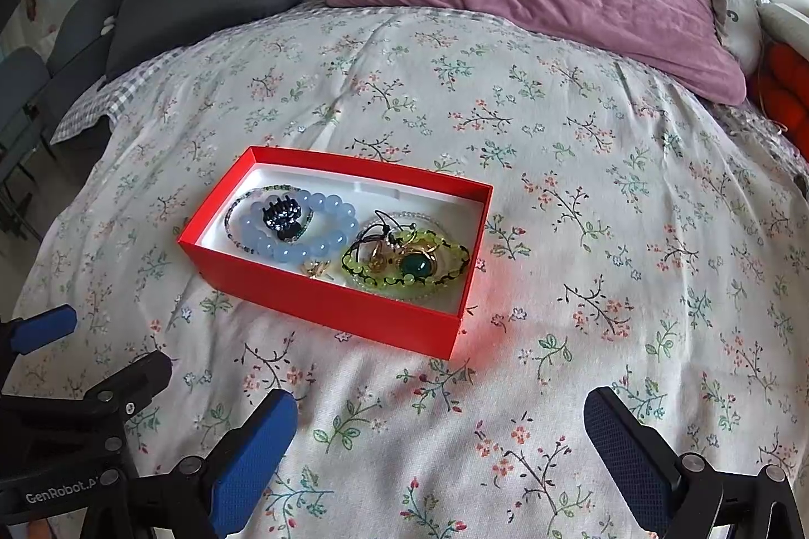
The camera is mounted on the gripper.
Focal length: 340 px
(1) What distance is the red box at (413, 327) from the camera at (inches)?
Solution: 6.8 inches
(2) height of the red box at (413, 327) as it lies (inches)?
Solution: 1.9 inches
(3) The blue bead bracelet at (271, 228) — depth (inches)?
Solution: 7.4 inches
